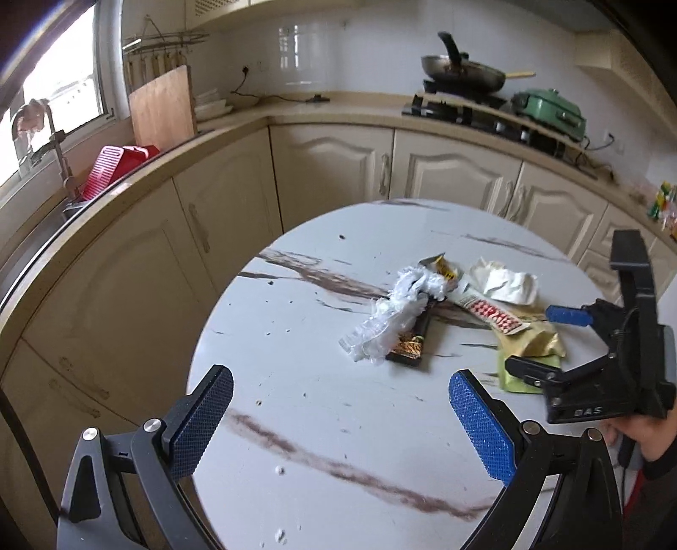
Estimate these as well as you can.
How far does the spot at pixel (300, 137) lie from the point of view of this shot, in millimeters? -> 929 mm
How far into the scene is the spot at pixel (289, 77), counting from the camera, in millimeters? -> 1171 mm
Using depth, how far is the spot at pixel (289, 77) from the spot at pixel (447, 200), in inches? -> 44.7 in
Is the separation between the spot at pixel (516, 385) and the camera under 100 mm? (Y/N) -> N
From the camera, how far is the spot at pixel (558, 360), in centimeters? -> 26.1 cm
